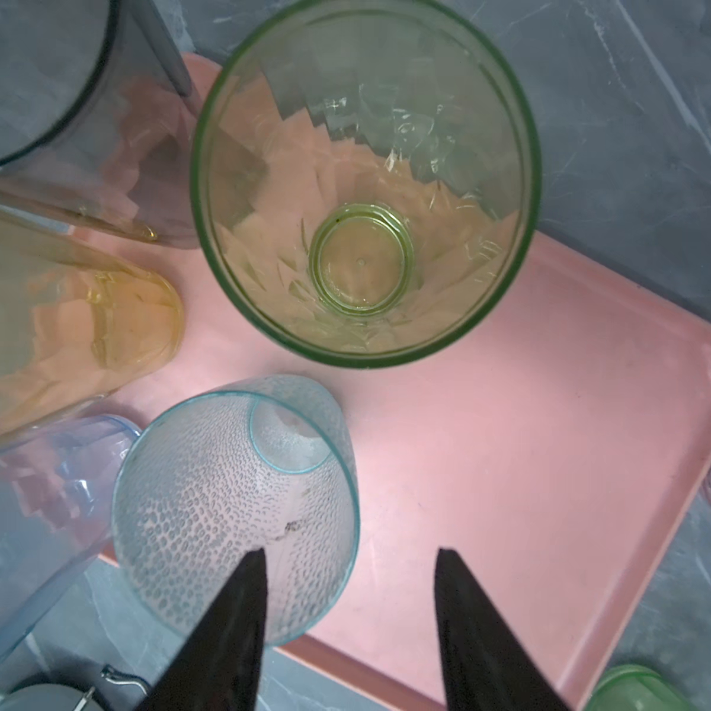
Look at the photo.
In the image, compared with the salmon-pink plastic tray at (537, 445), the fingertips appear lower.
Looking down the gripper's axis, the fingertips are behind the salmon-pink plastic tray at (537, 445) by 125 millimetres.
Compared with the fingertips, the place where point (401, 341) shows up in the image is higher.
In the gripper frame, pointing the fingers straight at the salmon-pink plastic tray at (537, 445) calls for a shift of 116 millimetres to the right and 66 millimetres down.
